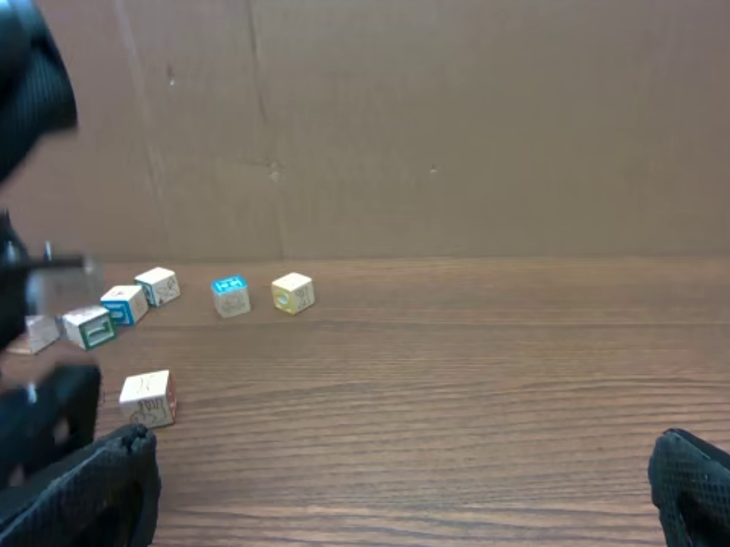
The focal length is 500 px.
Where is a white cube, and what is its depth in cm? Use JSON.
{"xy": [90, 328], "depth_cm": 45.4}
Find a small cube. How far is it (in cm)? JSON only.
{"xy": [148, 397], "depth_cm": 34.9}
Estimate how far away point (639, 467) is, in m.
0.321
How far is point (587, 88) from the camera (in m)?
0.554
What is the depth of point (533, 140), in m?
0.579
